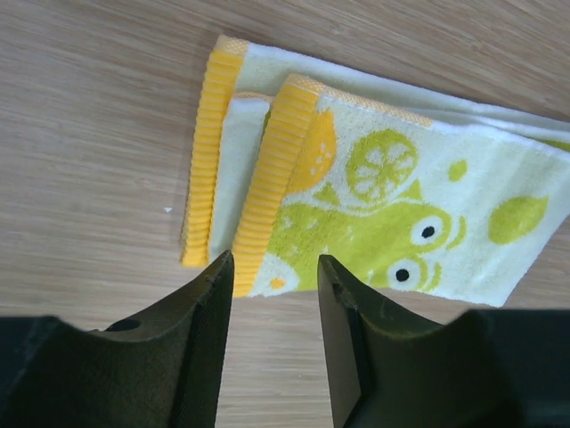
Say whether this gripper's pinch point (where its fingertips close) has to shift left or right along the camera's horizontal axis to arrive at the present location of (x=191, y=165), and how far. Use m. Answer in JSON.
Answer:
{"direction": "left", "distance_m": 0.044}

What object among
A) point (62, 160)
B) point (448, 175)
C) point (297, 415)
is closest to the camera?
point (62, 160)

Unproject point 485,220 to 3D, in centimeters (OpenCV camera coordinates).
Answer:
(13.1, 0.3, 22.8)

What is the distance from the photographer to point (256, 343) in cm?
26.9

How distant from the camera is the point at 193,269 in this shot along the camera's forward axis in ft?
0.725

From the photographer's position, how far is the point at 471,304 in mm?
304

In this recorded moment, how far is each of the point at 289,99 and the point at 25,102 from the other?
0.388ft

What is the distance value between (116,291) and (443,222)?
21.2 cm

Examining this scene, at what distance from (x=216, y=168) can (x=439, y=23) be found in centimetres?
13.5

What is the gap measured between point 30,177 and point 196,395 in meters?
0.151

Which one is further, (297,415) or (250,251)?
(297,415)

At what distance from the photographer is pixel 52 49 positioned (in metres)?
0.146

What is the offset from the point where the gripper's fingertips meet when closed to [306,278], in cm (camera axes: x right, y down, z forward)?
(1.6, 1.8, 5.4)

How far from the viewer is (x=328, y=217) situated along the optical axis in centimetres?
18.8

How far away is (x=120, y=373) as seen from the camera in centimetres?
4.8

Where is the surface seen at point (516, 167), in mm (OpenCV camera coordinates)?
(140, -30, 210)

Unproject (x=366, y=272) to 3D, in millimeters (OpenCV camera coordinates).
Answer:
(54, 38, 234)

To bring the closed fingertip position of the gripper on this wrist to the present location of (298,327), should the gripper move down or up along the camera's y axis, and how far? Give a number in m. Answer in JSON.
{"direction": "down", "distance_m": 0.068}

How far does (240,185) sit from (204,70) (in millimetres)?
57

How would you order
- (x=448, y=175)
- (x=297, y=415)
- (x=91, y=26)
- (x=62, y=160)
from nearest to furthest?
(x=91, y=26) < (x=62, y=160) < (x=448, y=175) < (x=297, y=415)

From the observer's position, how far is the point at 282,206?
0.586 ft

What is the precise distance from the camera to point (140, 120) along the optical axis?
0.553 feet

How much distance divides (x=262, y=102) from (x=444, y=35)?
0.338 feet

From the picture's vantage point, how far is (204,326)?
0.287 feet

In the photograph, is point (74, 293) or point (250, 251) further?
point (74, 293)

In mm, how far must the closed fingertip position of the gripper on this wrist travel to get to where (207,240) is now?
63
